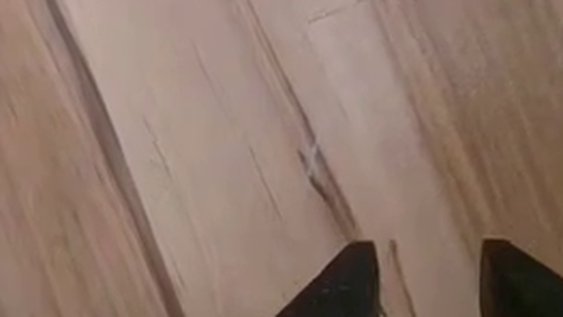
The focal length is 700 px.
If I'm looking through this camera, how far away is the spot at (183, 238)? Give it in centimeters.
13.9
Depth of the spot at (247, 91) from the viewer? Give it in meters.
0.137
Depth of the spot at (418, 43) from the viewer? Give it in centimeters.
12.9
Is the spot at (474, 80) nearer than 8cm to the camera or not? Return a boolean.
False
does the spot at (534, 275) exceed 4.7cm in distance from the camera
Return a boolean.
True
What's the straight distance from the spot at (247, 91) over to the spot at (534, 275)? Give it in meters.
0.069
